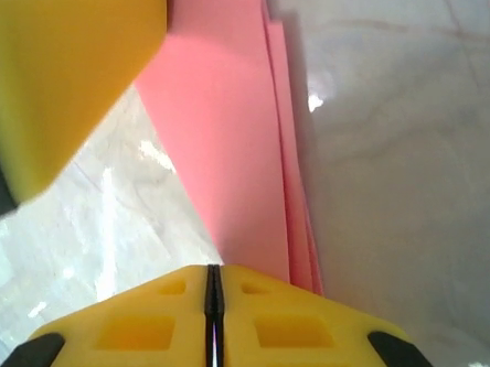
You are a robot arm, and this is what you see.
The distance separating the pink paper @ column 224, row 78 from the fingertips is 1.8 inches.
